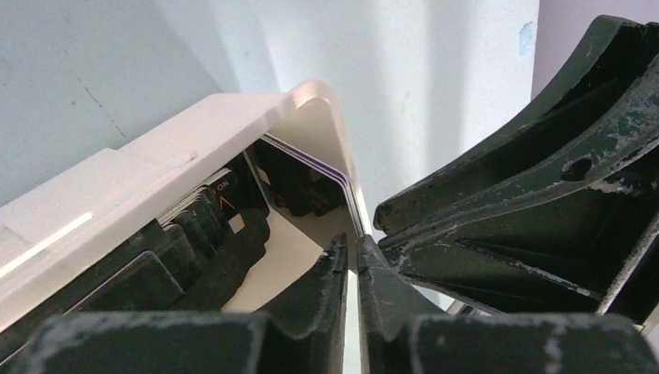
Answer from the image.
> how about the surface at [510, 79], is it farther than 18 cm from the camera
yes
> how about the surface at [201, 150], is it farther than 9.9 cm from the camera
yes
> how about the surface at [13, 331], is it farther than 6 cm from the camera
yes
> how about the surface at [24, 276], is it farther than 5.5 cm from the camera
yes
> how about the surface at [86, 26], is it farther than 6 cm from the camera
yes
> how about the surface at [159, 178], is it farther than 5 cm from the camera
yes
